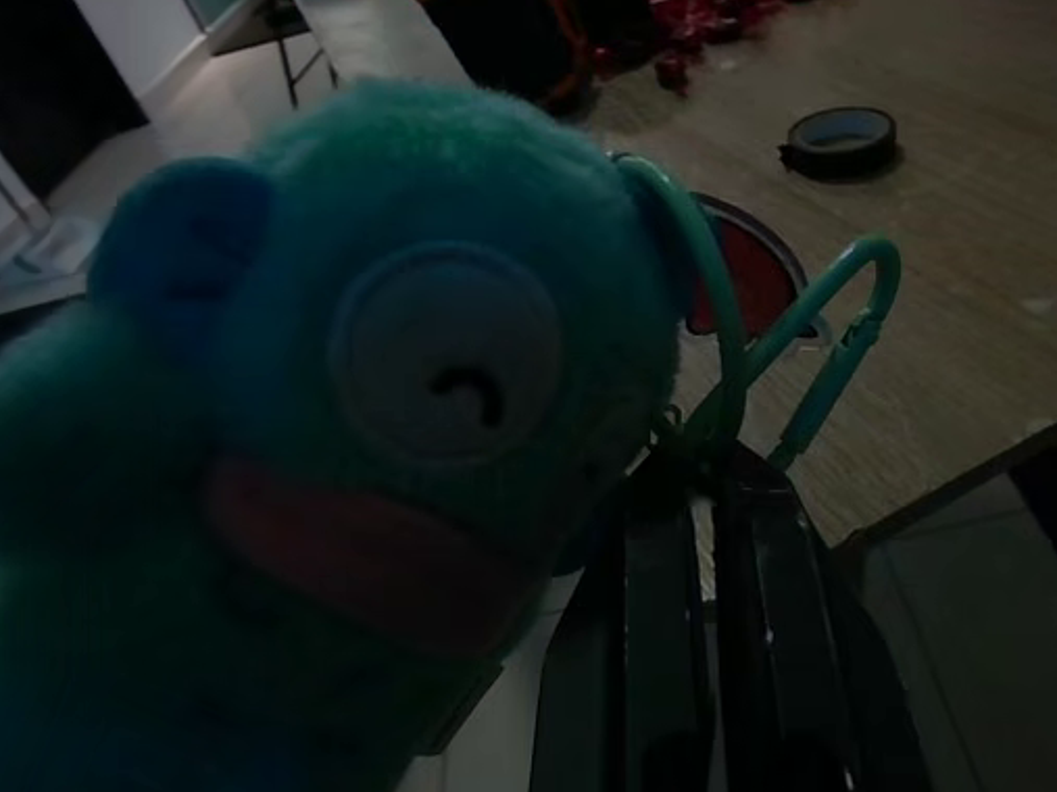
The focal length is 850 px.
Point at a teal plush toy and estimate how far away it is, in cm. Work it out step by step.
Pixel: (297, 467)
Opposite edges: (53, 319), (491, 669)
Size in the image = √((491 - 53)² + (669 - 319)²) = 561 px
Real size ≈ 6.1 cm
Depth = focal length × real size / size in the image = 850 × 6.1 / 561 = 9.2 cm
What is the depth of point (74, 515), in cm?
8.5
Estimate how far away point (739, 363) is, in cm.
10.0
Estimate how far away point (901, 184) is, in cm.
34.1
